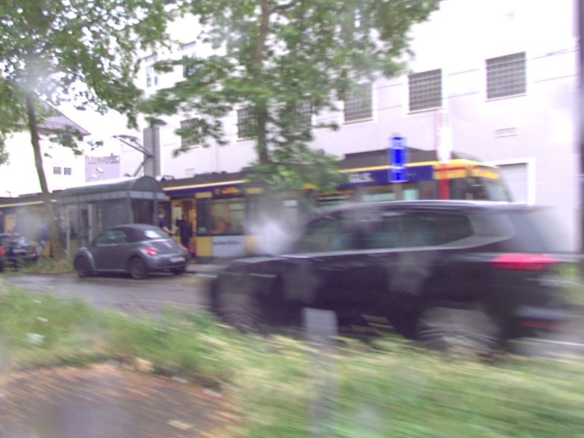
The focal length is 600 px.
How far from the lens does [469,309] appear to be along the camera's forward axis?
19.5 feet

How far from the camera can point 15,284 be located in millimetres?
7061

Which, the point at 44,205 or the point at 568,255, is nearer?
the point at 568,255

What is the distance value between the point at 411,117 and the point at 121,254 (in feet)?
43.8

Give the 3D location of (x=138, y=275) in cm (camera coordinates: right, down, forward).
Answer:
(-416, 149, 1582)

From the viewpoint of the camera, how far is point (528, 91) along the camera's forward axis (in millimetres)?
21838

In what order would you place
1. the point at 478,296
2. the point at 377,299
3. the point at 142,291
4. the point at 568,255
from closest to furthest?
the point at 568,255, the point at 478,296, the point at 377,299, the point at 142,291

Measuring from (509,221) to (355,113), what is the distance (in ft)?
67.2

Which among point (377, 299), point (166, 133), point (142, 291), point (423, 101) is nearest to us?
point (377, 299)

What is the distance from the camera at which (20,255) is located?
7.19m

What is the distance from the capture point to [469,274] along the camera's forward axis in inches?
235

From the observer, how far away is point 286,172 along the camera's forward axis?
1229cm

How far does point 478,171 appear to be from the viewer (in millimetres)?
15069

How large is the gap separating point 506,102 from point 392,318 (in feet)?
58.7

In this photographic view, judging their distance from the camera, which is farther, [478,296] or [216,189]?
[216,189]

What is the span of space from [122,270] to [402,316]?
11.7m

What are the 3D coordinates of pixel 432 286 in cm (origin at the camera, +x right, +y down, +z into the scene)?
(137, 65, 606)

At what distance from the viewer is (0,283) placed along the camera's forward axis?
7.57 metres

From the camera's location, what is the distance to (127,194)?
19.2m

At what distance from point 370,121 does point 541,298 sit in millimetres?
20152

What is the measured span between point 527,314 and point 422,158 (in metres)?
10.4

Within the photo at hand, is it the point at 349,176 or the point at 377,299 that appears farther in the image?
the point at 349,176

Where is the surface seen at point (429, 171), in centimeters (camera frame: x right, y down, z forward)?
(344, -117, 1557)
